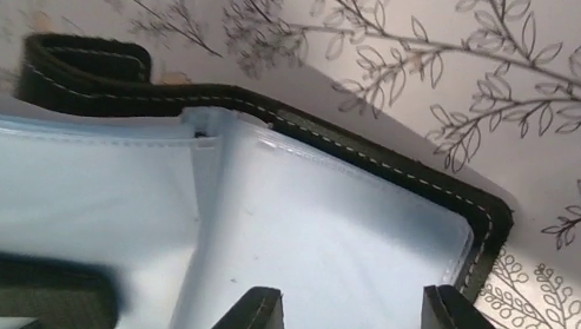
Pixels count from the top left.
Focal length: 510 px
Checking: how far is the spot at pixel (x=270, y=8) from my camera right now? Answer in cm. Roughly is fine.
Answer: Approx. 13 cm.
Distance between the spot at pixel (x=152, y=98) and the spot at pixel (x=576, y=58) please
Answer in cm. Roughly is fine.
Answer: Approx. 9 cm.
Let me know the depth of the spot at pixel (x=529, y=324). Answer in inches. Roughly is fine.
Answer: Approx. 4 in.
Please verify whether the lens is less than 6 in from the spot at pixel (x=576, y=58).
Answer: Yes.
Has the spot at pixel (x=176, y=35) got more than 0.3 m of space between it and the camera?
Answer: No.
